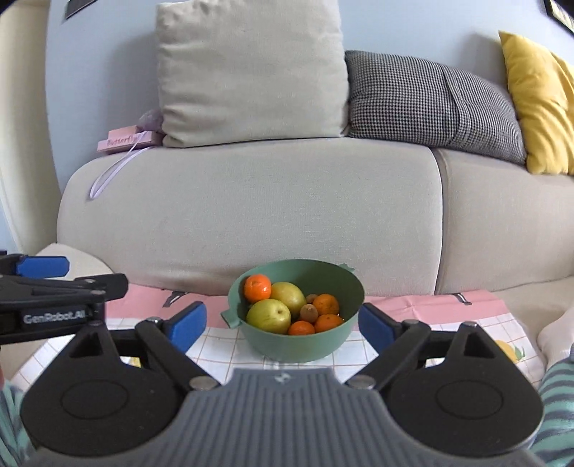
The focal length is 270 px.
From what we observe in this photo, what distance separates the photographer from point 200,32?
424 mm

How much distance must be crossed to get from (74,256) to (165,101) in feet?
1.44

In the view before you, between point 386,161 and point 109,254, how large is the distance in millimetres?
654

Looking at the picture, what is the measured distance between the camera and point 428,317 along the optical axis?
40.4cm

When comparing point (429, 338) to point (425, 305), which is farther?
point (425, 305)

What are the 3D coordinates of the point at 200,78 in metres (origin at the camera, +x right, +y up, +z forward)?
(-0.178, 0.345, 0.471)

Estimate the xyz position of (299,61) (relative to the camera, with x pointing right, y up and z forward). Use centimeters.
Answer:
(3.1, 36.3, 45.3)

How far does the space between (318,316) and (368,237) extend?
189 millimetres

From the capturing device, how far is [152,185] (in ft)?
1.68

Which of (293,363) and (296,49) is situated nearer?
(293,363)

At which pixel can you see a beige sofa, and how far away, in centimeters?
(251, 208), 49.6 centimeters

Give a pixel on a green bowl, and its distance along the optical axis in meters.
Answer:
(298, 345), 0.301 meters

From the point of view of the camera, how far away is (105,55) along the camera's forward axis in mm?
556

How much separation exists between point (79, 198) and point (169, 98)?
34.2 centimetres

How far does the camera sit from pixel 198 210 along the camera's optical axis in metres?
0.51

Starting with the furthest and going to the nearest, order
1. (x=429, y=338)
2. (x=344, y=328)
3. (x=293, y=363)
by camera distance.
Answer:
(x=293, y=363) > (x=344, y=328) > (x=429, y=338)

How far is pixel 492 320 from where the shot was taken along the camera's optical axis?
36.9 centimetres

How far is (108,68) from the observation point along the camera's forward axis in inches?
22.77

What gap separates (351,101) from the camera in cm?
52.4
